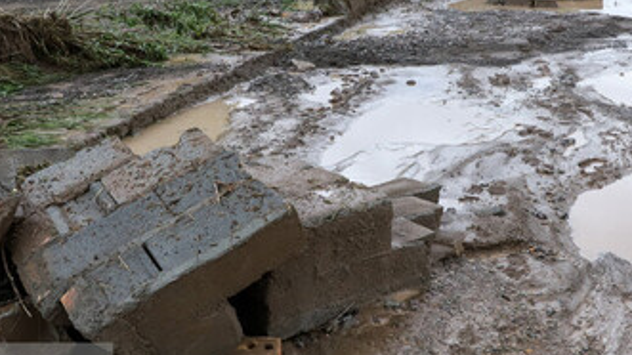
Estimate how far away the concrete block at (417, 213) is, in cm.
448.0
